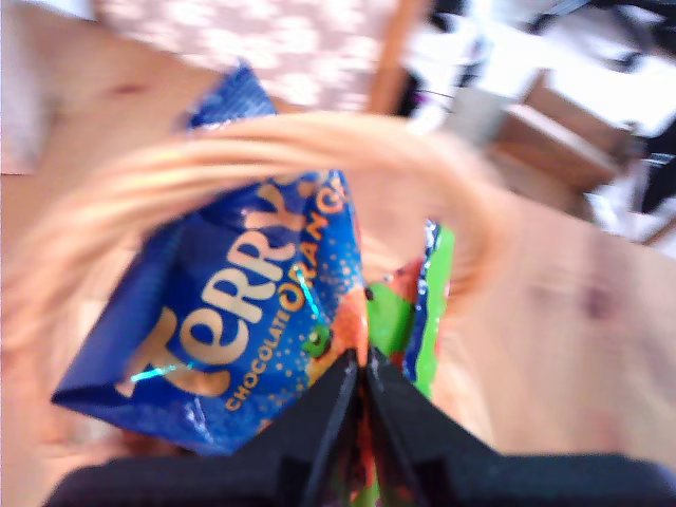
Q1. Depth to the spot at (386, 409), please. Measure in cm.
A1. The depth is 9.6 centimeters.

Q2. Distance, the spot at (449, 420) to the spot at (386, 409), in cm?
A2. Just about 1.3 centimeters.

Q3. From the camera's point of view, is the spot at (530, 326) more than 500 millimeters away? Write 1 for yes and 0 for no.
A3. 0

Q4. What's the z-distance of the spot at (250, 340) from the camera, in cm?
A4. About 13.1 centimeters from the camera.

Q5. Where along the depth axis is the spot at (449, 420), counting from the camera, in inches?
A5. Somewhere near 3.5 inches.

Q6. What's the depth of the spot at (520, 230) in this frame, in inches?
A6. The camera is 17.5 inches from the spot at (520, 230).

